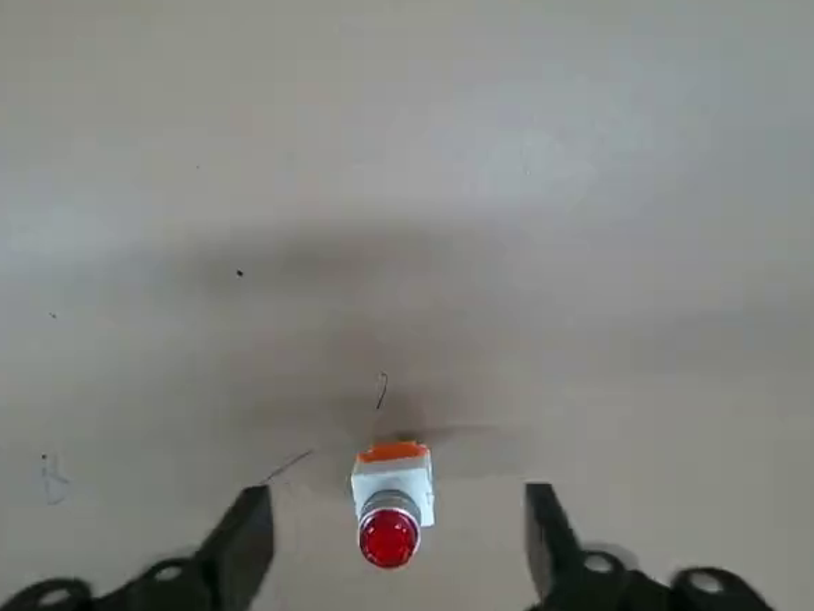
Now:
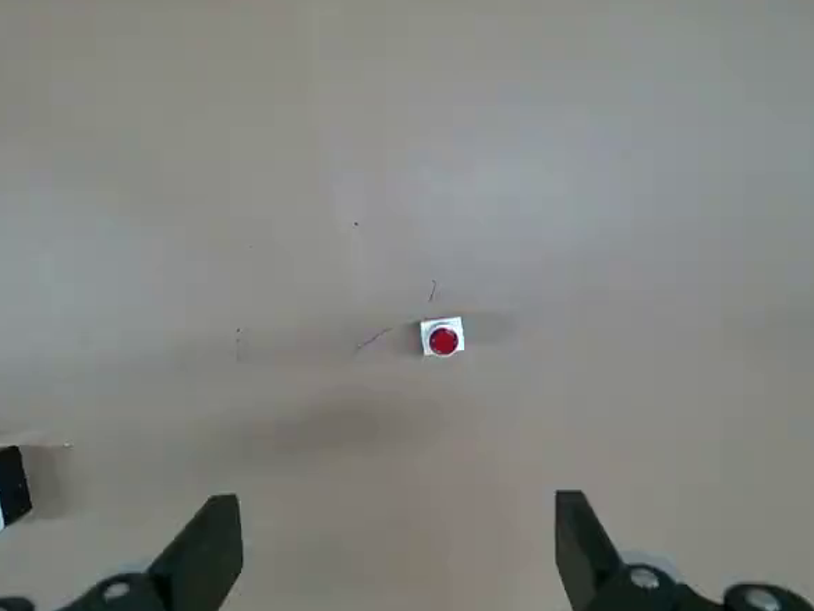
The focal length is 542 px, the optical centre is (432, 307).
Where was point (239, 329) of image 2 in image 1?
[45, 455]
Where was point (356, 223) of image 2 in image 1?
[239, 273]
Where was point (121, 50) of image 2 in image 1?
out of view
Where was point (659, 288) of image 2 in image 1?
[787, 385]
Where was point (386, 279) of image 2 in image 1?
[299, 372]
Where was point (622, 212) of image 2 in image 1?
[730, 252]
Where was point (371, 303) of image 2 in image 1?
[274, 412]
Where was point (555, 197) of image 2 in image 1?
[607, 224]
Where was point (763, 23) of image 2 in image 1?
out of view
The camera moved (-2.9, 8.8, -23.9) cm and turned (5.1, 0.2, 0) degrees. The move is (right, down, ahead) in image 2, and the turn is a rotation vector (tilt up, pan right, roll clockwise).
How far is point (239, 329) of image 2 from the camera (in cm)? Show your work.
Same point in image 1: (45, 455)
Lens distortion: small
With the camera's turn undone = (45, 455) rotated by (-5.1, -0.2, 0) degrees = (31, 509)
Parallax in x = 31 - 239 = -208 px
Pixels from centre = 31 - 432 = -401 px
Depth = (focal length × move right - pixels from centre × move ahead) / parallax = (542 × (-2.9) - (-401) × (-23.9)) / (-208) = (-1571.8 - 9583.9) / (-208) = -11155.7 / (-208) = 53.6 cm
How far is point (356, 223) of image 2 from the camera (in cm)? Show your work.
Same point in image 1: (239, 273)
Lens distortion: small
With the camera's turn undone = (239, 273) rotated by (-5.1, -0.2, 0) degrees = (237, 321)
Parallax in x = 237 - 356 = -119 px
Pixels from centre = 237 - 432 = -195 px
Depth = (focal length × move right - pixels from centre × move ahead) / parallax = (542 × (-2.9) - (-195) × (-23.9)) / (-119) = (-1571.8 - 4660.5) / (-119) = -6232.3 / (-119) = 52.4 cm
